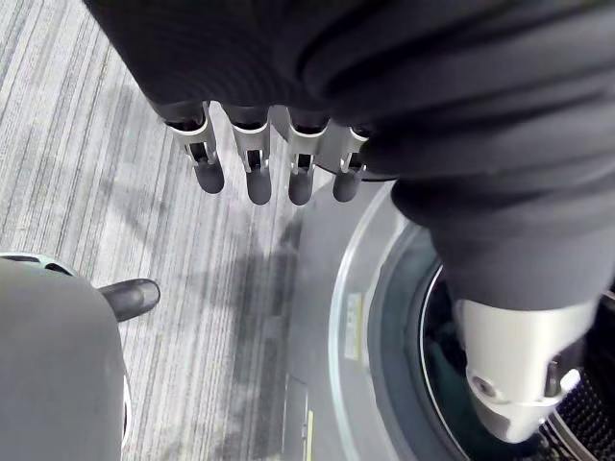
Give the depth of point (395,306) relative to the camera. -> 38.7 cm
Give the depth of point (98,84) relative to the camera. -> 56.8 cm
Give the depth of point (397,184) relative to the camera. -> 6.9 cm
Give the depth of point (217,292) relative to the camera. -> 58.8 cm
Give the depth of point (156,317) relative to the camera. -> 53.9 cm
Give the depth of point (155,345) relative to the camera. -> 53.1 cm
